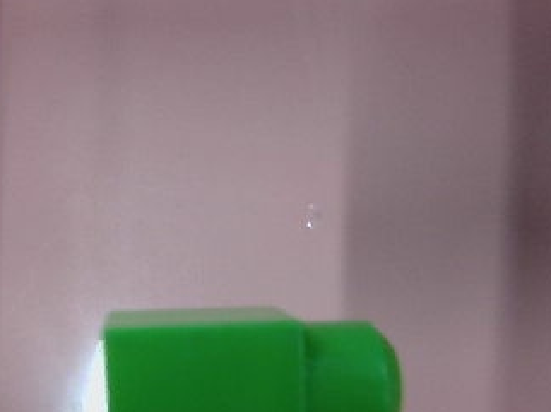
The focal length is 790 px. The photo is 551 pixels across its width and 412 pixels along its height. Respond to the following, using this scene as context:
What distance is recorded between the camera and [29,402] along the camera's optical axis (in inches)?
11.29

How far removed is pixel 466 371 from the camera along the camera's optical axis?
270 millimetres

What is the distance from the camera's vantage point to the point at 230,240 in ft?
0.924

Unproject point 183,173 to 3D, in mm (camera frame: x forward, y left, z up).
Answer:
(285, 33, 12)

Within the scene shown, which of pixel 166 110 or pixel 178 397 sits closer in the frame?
pixel 178 397

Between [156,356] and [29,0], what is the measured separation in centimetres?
20.4

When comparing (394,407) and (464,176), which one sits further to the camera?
(464,176)

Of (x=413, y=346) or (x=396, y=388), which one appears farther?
(x=413, y=346)

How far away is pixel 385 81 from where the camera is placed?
0.912 feet

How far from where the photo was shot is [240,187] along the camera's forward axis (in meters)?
0.282

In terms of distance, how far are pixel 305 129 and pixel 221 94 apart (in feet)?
0.107

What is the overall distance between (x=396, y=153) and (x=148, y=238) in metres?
0.092

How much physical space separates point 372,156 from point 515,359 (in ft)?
0.270

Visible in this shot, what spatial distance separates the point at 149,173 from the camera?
286 mm

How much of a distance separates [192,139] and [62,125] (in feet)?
0.165

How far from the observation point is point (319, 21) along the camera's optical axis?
28.2 cm

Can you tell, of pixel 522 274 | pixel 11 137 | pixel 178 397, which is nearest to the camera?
pixel 178 397

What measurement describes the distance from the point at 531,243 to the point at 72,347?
164 millimetres

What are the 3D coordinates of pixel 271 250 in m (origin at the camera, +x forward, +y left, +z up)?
(0.280, 0.002, -0.016)

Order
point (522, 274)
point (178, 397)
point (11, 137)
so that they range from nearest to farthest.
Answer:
point (178, 397), point (522, 274), point (11, 137)

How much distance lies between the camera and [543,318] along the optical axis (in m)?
0.268

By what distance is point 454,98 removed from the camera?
27.5 cm

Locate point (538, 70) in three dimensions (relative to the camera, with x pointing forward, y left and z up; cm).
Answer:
(27.2, -8.5, 4.4)
